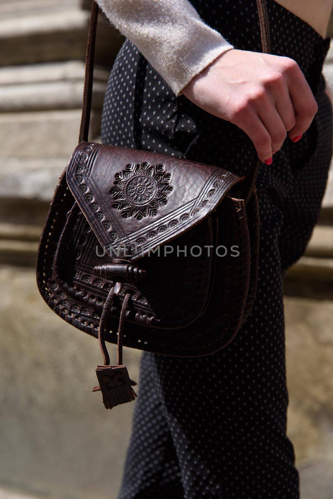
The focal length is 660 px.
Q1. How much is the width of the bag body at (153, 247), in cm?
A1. Probably around 21.6 centimeters.

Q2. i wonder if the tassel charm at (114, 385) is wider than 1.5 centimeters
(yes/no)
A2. Yes

